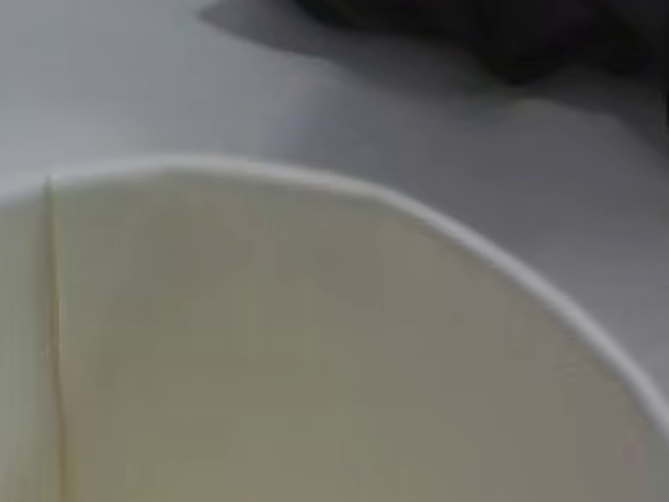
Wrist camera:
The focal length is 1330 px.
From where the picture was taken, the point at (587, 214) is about 30 centimeters away.
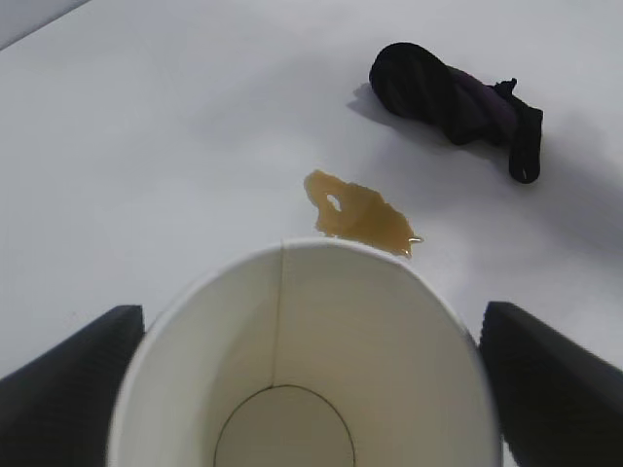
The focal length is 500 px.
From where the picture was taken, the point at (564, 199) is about 32 centimeters away.
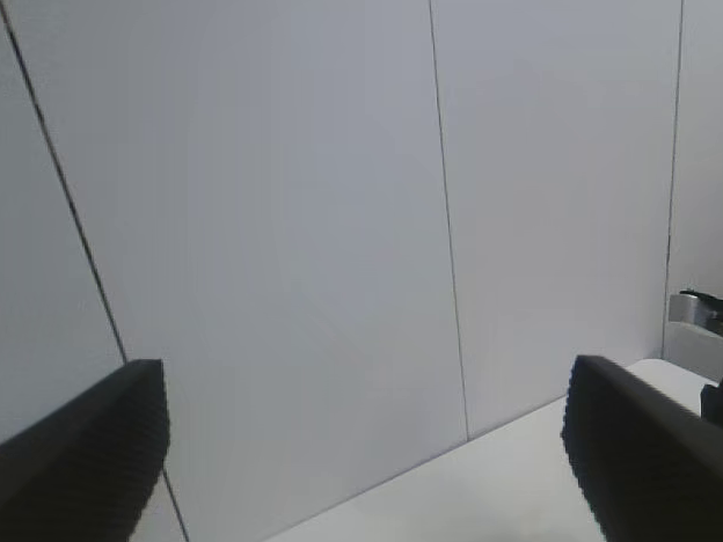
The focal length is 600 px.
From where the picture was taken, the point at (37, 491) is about 8 centimeters away.
